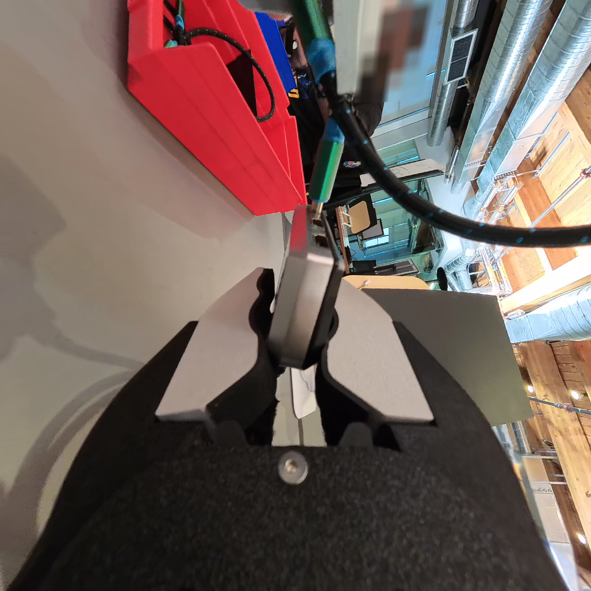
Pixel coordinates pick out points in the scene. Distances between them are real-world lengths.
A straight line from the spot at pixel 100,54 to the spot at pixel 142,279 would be 0.20 m long.
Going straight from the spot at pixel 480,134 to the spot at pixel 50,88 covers 5.24 m.
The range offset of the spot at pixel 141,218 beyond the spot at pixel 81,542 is 0.19 m.
